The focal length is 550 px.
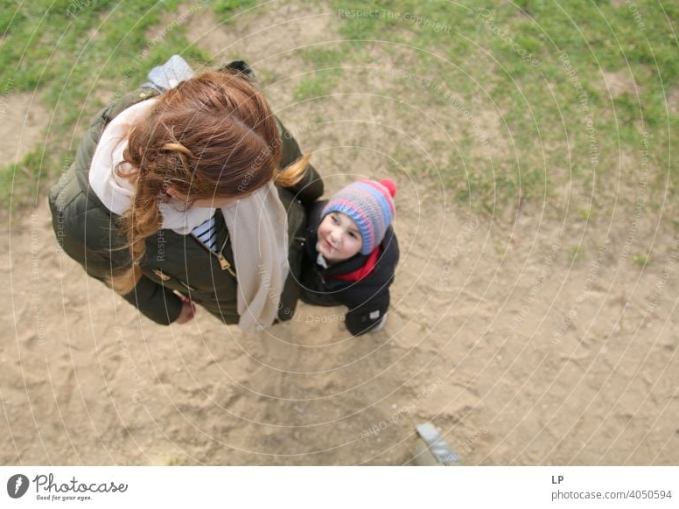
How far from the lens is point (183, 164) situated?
1397 mm

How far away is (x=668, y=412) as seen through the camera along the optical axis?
2809 mm

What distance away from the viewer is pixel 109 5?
3.16 meters

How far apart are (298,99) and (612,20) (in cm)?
187

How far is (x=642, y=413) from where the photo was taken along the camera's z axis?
2.81 metres

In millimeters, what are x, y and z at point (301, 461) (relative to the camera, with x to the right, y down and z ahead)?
(-192, 1042, 2783)

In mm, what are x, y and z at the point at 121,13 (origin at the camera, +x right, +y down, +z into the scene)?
(-1248, -1378, 3158)

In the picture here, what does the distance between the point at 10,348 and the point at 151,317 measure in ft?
3.60

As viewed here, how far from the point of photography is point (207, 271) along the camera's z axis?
185 cm

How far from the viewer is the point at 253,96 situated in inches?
59.0

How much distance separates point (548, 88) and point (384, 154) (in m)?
1.01

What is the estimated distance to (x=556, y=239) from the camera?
9.78 ft

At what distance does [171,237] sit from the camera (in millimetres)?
1690

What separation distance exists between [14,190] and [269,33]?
1.65m

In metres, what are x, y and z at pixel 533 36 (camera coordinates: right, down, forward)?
(1.11, -1.25, 3.17)

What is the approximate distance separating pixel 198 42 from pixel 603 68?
2.31m

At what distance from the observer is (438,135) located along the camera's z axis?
3082mm

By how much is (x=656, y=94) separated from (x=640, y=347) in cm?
144
